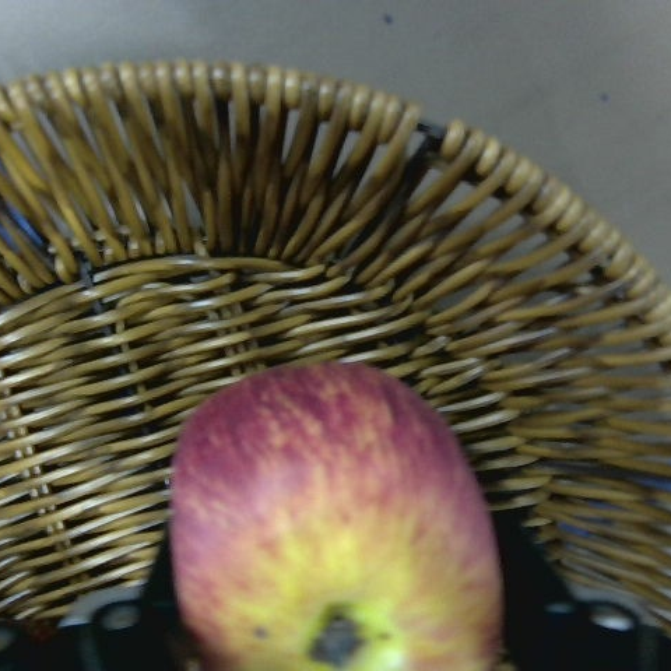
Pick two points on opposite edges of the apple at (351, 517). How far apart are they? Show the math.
Actual span ≈ 5.4 cm
Endpoints: (171, 517), (491, 517)
Span in the image = 491 - 171 = 320 px
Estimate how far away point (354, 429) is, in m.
0.103
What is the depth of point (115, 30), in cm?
14.8
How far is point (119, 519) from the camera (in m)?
0.167
